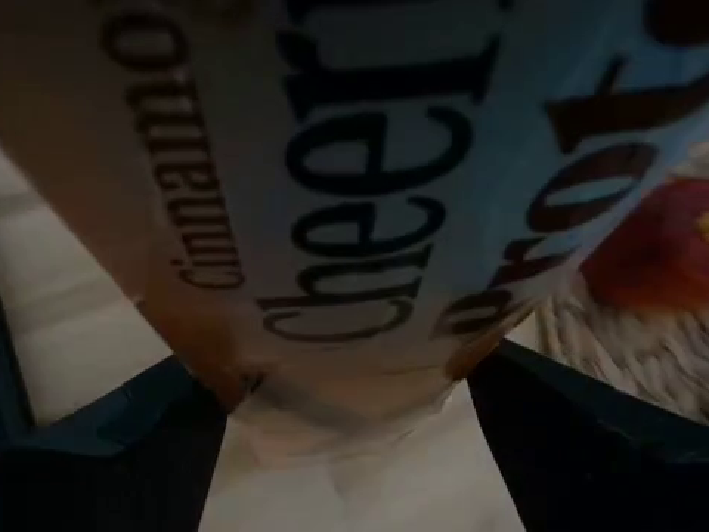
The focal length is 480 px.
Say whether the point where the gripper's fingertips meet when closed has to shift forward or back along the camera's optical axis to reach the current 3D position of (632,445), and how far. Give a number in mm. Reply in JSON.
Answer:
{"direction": "back", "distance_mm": 48}

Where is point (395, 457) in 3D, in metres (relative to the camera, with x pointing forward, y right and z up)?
(0.274, 0.023, -0.109)

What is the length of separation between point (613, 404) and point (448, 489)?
230 millimetres

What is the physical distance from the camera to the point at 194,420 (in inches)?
3.06

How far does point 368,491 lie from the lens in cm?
26.4

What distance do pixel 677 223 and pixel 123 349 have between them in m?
0.30

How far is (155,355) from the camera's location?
25.7cm

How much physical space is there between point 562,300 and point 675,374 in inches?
3.45

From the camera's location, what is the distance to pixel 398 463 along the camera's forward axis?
27.4 centimetres

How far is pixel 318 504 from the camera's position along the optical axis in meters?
0.26

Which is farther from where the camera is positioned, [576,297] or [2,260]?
[576,297]

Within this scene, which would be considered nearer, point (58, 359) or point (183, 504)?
point (183, 504)

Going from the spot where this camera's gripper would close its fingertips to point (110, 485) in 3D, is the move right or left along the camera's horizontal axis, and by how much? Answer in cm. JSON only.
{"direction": "left", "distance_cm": 2.8}

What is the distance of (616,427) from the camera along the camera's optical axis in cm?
6.6

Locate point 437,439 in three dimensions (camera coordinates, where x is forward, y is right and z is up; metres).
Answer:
(0.284, 0.048, -0.102)

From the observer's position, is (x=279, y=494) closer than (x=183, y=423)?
No

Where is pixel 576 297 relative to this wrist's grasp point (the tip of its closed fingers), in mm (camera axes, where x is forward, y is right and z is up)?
(217, 145, -1)

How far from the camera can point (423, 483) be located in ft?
0.90

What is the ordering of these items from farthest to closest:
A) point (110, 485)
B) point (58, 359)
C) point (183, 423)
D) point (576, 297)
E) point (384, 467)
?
1. point (576, 297)
2. point (384, 467)
3. point (58, 359)
4. point (183, 423)
5. point (110, 485)

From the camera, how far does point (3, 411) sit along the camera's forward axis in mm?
222

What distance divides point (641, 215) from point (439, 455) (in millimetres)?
175

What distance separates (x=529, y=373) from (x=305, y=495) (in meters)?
0.21

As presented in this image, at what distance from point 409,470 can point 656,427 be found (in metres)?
0.23

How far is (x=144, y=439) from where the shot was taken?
0.06m

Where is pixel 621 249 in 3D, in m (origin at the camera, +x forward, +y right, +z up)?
(0.282, 0.149, 0.009)

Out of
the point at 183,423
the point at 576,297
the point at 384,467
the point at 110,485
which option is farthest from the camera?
the point at 576,297

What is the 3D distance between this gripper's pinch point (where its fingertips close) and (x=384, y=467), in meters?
0.19
